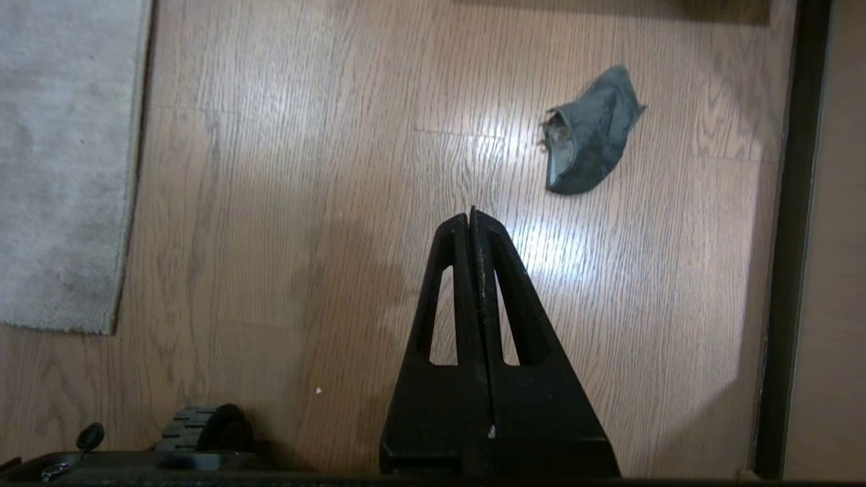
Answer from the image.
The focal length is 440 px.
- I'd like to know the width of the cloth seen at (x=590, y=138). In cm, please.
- Around 14.9 centimetres across.
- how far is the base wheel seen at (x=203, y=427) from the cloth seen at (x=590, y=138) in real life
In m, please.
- I get 0.590 metres.
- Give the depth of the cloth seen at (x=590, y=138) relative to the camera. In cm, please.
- It's roughly 54.4 centimetres from the lens.
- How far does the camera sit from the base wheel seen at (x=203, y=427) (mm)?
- The depth is 517 millimetres.
